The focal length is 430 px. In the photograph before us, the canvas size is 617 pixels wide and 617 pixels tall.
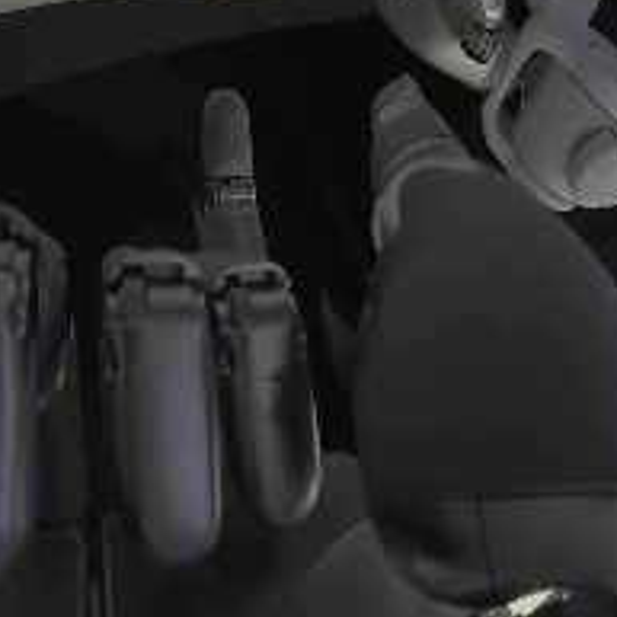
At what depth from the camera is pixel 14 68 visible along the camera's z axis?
0.25 metres

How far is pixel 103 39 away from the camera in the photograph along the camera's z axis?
0.997 feet

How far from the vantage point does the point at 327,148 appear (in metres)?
0.82

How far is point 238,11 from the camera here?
1.349 feet

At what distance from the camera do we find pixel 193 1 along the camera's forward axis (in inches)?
13.25
